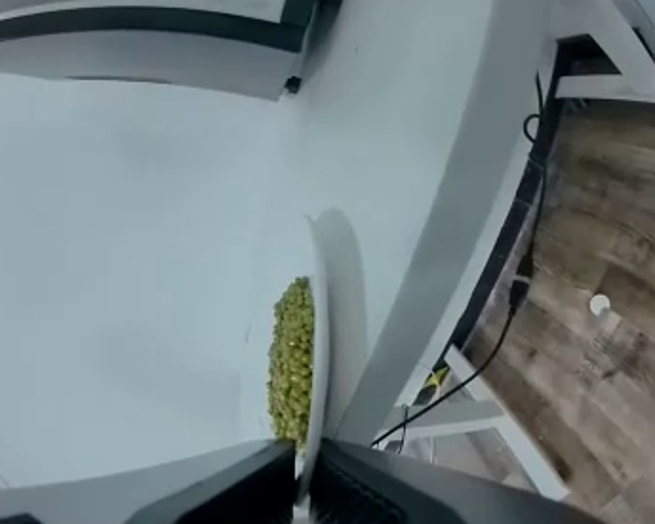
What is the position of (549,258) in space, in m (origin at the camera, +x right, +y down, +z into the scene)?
(0.614, -0.026, 0.700)

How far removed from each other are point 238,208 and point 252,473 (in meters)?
0.610

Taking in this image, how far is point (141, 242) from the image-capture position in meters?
0.600

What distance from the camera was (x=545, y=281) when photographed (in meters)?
0.695

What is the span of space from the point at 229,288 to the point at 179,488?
0.672 metres

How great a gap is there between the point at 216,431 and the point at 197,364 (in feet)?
1.141

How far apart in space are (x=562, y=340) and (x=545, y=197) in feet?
1.332

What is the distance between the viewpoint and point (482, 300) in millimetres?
852

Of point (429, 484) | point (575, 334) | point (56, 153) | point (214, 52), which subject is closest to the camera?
point (429, 484)

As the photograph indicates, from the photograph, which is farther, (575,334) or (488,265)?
(488,265)

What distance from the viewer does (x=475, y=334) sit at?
0.875 metres

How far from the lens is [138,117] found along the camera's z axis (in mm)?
496

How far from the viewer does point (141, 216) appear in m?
0.577

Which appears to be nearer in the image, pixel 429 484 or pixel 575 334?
pixel 429 484

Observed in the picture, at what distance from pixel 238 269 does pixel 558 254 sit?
2.763 feet

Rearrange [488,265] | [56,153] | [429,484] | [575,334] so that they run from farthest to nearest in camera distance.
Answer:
[488,265] > [575,334] > [56,153] > [429,484]

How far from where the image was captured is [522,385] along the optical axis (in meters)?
0.672

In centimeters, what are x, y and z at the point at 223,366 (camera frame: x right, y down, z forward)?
(-31.0, 30.9, 78.6)

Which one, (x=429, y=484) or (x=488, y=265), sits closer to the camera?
(x=429, y=484)

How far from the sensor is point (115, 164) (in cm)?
52.0

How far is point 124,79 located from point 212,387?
0.836 metres

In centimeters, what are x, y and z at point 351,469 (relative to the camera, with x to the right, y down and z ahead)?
(0.8, 6.3, 7.4)

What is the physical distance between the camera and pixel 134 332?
2.230 ft
